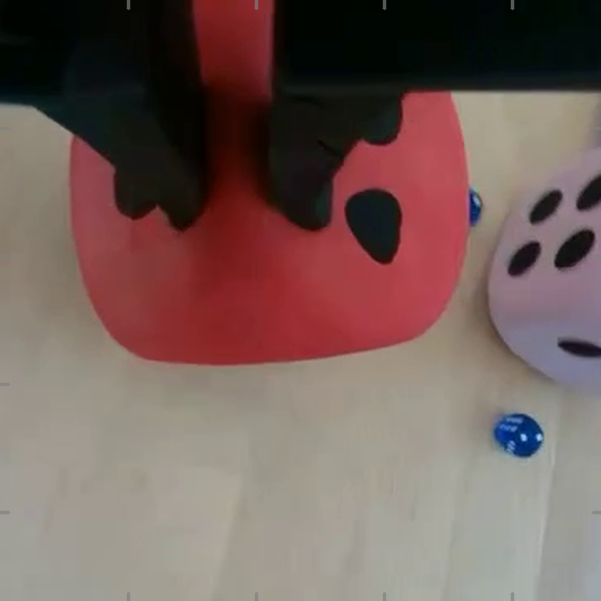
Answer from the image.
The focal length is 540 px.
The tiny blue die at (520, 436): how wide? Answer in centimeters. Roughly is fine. about 2 centimeters
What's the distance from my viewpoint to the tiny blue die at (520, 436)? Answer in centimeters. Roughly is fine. about 23 centimeters
